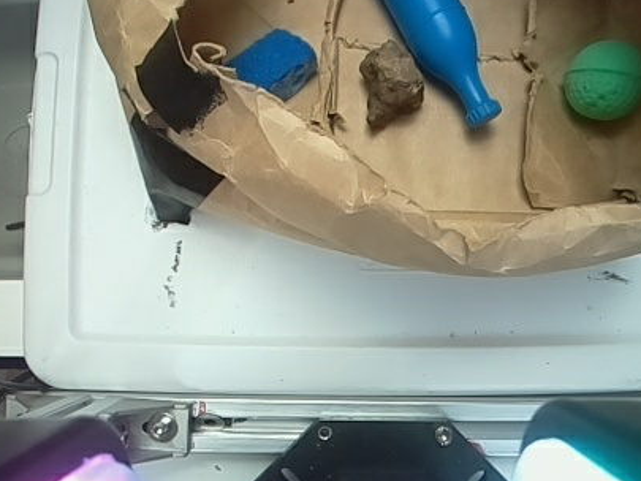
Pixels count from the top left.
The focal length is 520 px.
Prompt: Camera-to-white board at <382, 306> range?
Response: 27.5 centimeters

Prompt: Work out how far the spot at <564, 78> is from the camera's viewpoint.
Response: 27.4 centimeters

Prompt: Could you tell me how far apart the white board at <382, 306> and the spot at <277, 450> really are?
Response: 9.5 centimeters

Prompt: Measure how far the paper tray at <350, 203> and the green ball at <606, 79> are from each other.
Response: 17.2 centimeters

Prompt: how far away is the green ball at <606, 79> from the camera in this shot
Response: 25.2 centimeters

